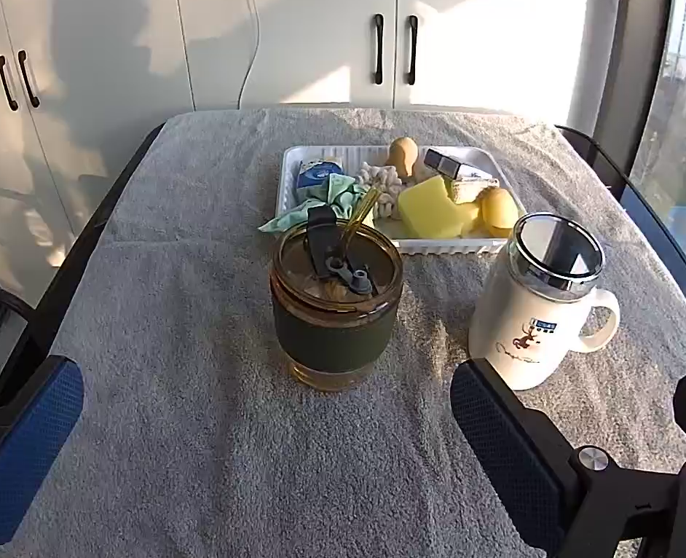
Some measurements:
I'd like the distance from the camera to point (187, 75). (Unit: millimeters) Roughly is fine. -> 738 millimeters.
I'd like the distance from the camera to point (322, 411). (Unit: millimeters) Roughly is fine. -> 335 millimeters.
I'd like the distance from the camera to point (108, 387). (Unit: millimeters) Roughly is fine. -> 330 millimeters.
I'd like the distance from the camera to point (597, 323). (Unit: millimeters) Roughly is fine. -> 402 millimeters.
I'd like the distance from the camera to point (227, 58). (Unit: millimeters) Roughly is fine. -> 723 millimeters.
